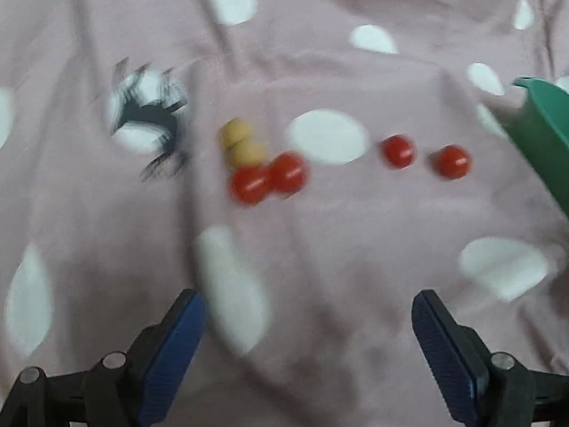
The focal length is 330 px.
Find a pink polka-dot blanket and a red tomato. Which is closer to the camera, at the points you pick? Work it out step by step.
Pink polka-dot blanket: pixel (339, 5), depth ≈ 34.9 cm
Red tomato: pixel (289, 169), depth ≈ 22.4 cm
Depths: 22.4 < 34.9
Closer: red tomato
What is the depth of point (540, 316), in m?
0.19
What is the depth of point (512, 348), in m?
0.18
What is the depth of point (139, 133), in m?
0.23
